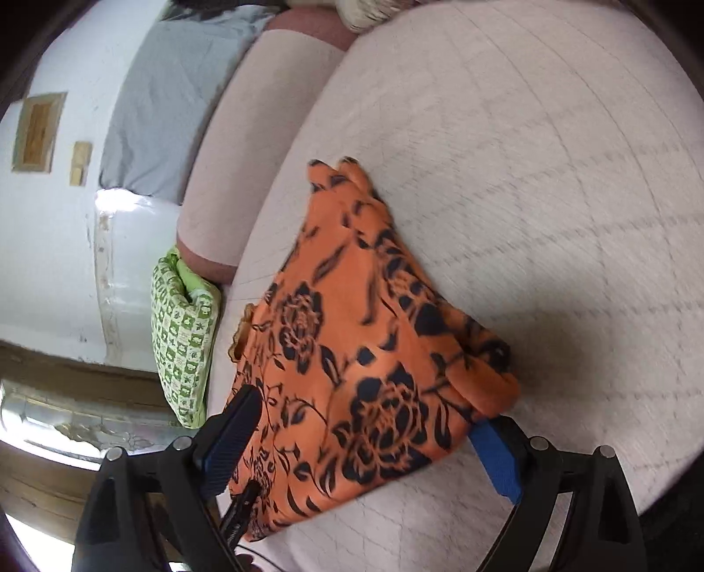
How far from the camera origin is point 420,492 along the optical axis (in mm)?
125

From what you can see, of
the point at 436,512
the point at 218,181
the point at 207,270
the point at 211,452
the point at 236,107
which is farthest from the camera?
the point at 207,270

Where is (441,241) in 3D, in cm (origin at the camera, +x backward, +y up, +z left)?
(-12.8, 3.2, -4.3)

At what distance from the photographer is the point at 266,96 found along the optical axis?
437 mm

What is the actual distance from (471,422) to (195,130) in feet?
2.72

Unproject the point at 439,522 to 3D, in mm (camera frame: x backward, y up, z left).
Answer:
(-108, -118, -46)

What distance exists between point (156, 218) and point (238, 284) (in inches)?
24.71

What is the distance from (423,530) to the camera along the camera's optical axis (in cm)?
11.4

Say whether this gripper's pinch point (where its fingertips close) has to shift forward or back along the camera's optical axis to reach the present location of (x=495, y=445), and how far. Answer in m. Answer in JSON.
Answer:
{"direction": "back", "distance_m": 0.057}

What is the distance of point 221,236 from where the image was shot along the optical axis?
63.5 cm

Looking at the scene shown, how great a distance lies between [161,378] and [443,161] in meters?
0.96

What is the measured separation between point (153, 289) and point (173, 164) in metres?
0.41

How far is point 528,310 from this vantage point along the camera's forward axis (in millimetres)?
93

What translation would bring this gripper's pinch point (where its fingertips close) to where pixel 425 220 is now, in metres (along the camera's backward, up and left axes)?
(-0.006, 0.082, -0.036)

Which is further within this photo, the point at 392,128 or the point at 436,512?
the point at 392,128

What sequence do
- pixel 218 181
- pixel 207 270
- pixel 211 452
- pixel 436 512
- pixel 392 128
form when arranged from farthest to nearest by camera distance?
pixel 207 270, pixel 218 181, pixel 392 128, pixel 436 512, pixel 211 452

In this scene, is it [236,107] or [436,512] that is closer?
[436,512]

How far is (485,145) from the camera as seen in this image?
0.10 meters

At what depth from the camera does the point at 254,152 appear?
513mm

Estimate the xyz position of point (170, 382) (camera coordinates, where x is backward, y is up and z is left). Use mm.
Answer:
(-684, -238, 582)

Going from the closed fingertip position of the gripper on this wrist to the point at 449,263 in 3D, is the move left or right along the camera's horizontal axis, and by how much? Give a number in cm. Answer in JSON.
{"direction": "right", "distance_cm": 4.4}

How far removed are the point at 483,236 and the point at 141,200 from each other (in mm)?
1090

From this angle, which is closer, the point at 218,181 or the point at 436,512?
the point at 436,512

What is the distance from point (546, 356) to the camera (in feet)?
0.27

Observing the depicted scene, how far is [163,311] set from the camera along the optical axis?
642 millimetres

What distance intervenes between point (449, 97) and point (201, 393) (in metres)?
0.92

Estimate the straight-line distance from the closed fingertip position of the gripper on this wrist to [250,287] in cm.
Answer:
36.0
